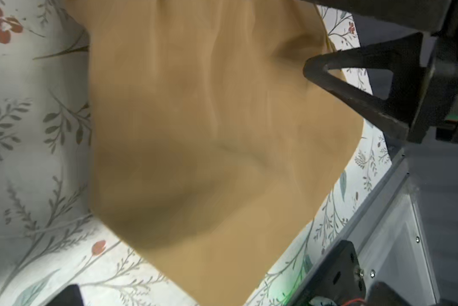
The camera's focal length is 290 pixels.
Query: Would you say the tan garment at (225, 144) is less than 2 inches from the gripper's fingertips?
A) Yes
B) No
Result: B
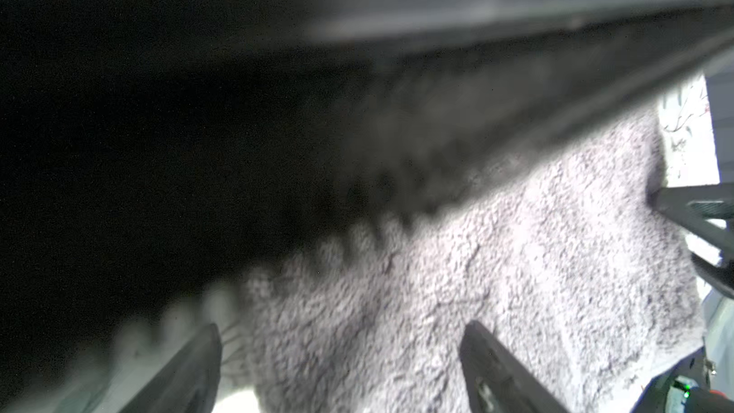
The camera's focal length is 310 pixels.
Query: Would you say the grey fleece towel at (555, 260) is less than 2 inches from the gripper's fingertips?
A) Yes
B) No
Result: B
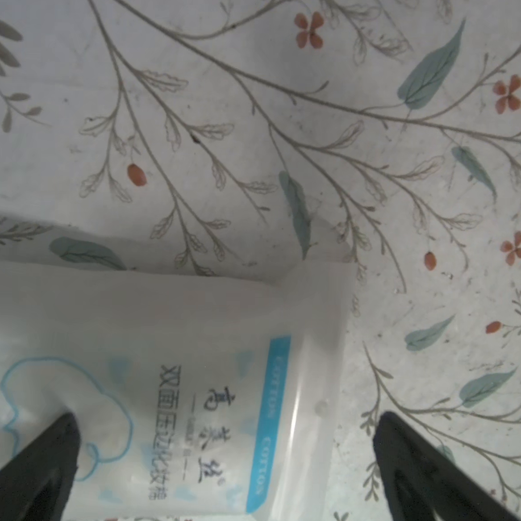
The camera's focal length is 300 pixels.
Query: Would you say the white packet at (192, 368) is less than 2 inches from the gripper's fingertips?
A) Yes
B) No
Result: A
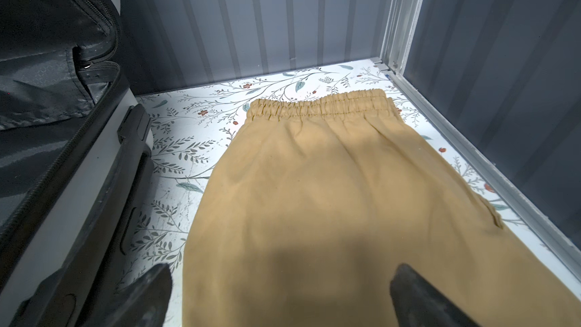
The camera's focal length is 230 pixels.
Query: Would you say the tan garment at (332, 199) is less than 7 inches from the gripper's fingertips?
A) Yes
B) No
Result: A
